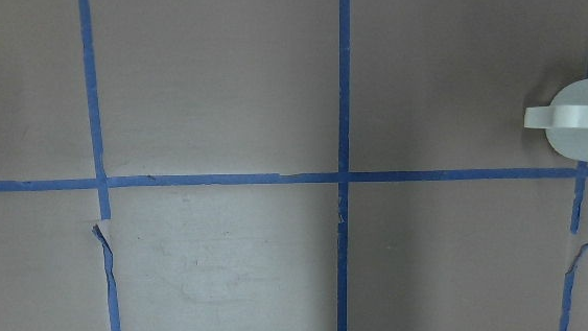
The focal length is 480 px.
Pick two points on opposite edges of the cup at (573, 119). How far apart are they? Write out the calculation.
Real span: about 6.9 cm
Endpoints: (573, 84), (573, 158)
Span in the image = 158 - 84 = 74 px
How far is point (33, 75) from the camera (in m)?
0.462
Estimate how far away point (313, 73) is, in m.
0.466
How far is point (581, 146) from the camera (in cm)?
42.7
